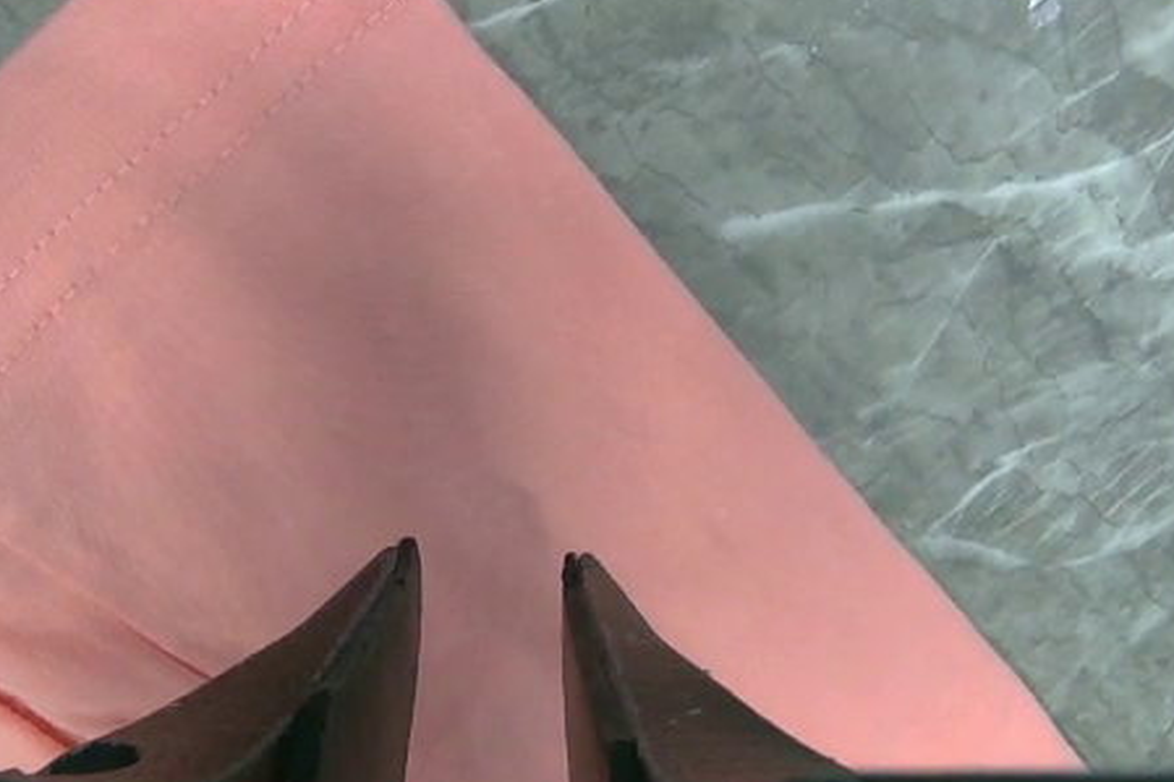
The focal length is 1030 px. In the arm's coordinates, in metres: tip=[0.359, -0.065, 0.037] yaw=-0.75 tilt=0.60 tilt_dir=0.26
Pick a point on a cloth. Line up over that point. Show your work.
Cloth: pixel (252, 294)
Where the gripper would land: (444, 502)
Error right in the picture ~ -0.028 m
Error up in the picture ~ 0.038 m
Picture right, in the arm's axes = (cos(yaw), sin(yaw)) = (cos(-0.75), sin(-0.75)) = (0.732, -0.682)
Picture up, in the arm's axes = (-sin(yaw), cos(yaw)) = (0.682, 0.732)
Move = error right * picture right + error up * picture up = -0.028 * (0.732, -0.682) + 0.038 * (0.682, 0.732) = (0.005, 0.047) m
New position = tip + move = (0.359, -0.065) + (0.005, 0.047) = (0.364, -0.018) m
Distance to move = sqrt(0.005**2 + 0.047**2) = 0.047 m
Lined up before the move (within 0.02 m)? 0.047 >= 0.02, so no
